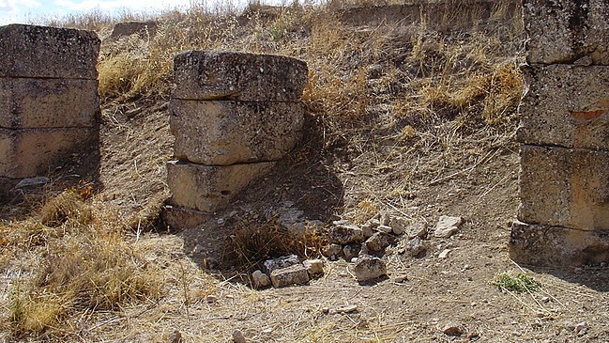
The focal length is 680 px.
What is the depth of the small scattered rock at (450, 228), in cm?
523.4
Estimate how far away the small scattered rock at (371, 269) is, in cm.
479.3
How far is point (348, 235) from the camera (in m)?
5.336
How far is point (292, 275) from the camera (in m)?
4.844
